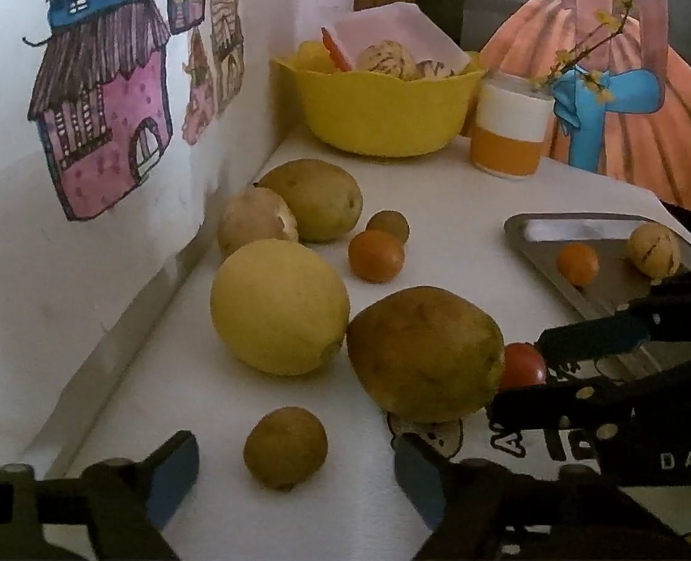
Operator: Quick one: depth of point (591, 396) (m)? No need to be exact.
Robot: around 0.14 meters
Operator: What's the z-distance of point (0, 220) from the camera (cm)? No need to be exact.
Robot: around 10 centimeters
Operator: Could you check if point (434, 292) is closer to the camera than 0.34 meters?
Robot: yep
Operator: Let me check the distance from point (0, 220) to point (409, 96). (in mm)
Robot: around 348 millimeters
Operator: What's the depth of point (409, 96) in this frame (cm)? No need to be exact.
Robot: around 38 centimeters
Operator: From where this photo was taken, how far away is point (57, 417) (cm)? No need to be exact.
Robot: around 14 centimeters
